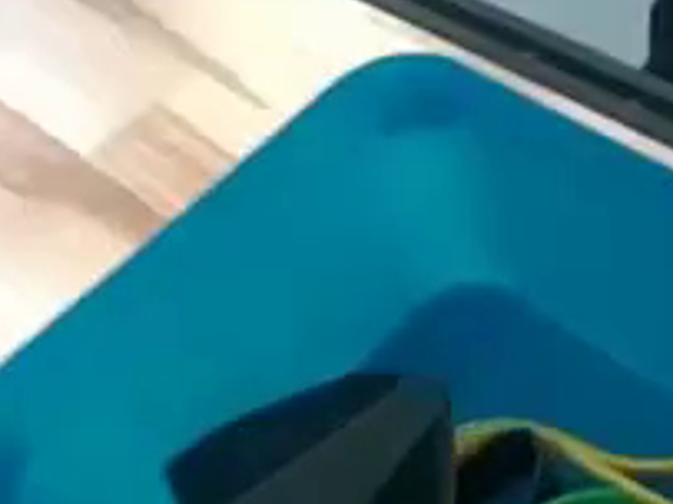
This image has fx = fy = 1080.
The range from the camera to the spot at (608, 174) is 20.7 cm.
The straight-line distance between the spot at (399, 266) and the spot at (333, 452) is 17.8 cm.
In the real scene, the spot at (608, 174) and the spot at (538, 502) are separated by 6.8 cm, point to point.
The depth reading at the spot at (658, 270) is 21.6 cm.
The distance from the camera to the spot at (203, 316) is 23.0 cm.
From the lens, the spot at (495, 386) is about 25.1 cm away.
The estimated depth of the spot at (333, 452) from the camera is 8.9 cm.
